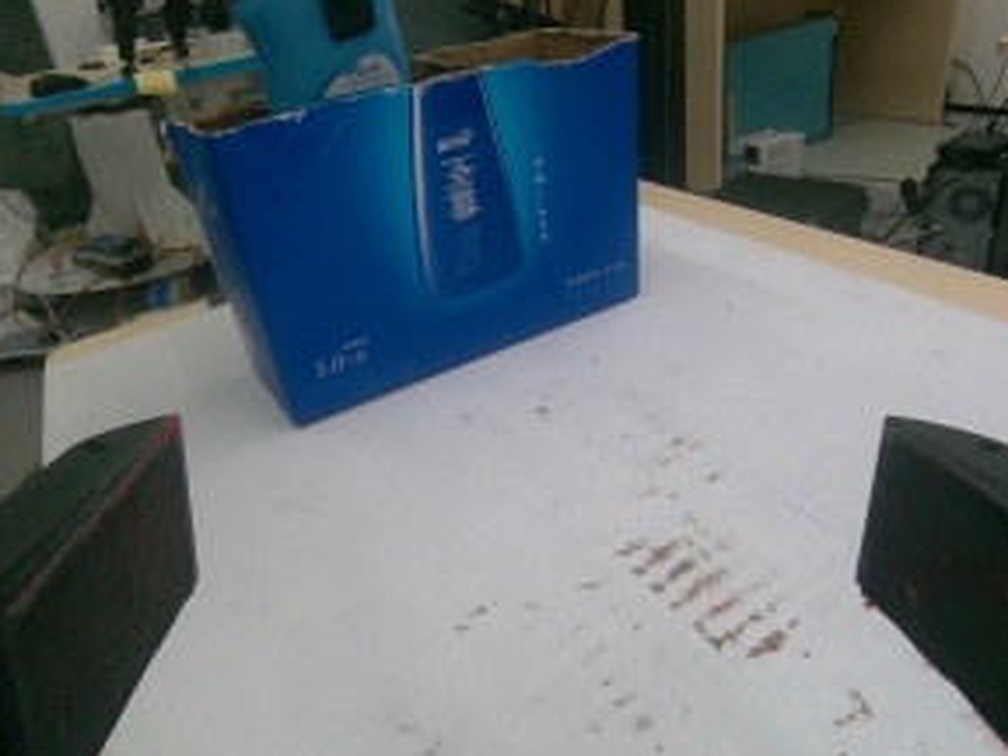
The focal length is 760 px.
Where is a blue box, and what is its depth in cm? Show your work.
Position in the image: (414, 208)
Edges: (403, 90), (475, 353)
Size in the image = sqrt((475 - 403)**2 + (353 - 90)**2) = 273 px
True size ~ 15.9 cm
Depth = focal length * true size / size in the image = 760 * 15.9 / 273 = 44.3 cm
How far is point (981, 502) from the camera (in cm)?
7.6
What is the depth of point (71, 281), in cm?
332.5
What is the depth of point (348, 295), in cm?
42.7
